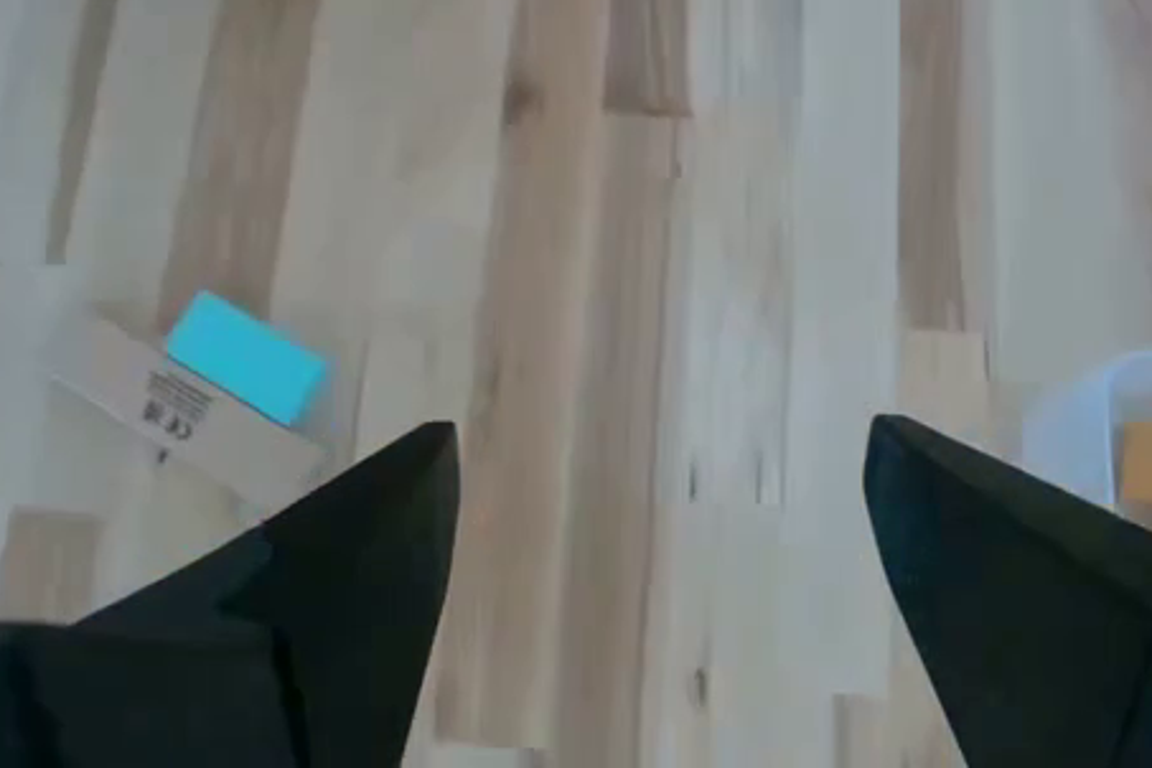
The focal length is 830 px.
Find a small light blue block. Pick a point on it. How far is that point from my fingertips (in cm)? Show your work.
Where the fingertips would meet: pixel (662, 456), depth: about 10.9 cm
Small light blue block: pixel (227, 344), depth: about 33.0 cm
Ahead = object depth - fingertip depth = 33.0 - 10.9 = 22.1 cm
Right of the fingertips: about -15.2 cm
Down from the fingertips: about -0.7 cm
Total distance = sqrt(ahead^2 + right^2 + down^2) = sqrt(22.1^2 + (-15.2)^2 + (-0.7)^2) = 26.8 cm
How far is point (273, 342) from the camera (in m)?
0.331
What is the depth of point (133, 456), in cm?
33.4
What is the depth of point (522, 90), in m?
0.369
